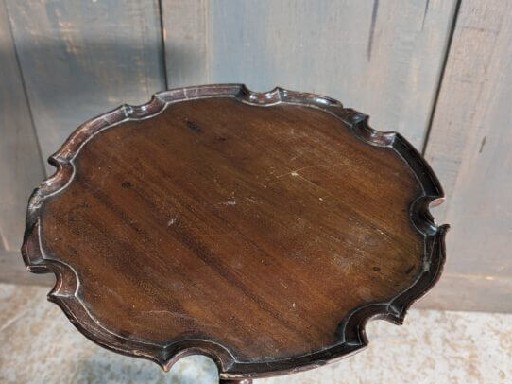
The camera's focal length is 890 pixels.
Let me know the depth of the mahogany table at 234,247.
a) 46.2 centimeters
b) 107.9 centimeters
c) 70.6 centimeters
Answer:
b
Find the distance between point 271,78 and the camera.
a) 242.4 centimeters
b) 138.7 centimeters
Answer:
b
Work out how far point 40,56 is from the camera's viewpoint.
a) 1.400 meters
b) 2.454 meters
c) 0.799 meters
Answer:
a
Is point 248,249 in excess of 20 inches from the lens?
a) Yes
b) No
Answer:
a
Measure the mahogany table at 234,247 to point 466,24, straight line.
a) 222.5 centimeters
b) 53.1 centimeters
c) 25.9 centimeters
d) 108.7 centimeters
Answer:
b
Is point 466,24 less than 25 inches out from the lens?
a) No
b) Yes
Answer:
a
